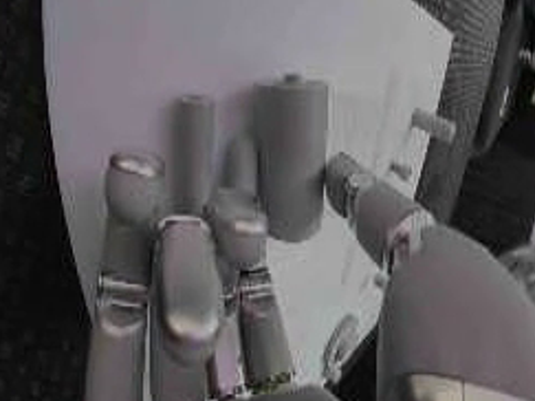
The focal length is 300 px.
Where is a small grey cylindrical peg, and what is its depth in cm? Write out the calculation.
Position in the image: (289, 150)
Edges: (258, 158), (326, 158)
Span in the image = 326 - 258 = 68 px
True span ≈ 3.2 cm
Distance from the camera = focal length · true span / span in the image = 300 · 3.2 / 68 = 14.1 cm
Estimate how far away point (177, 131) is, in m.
0.11
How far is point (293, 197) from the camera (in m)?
0.14
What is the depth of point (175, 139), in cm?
11.5
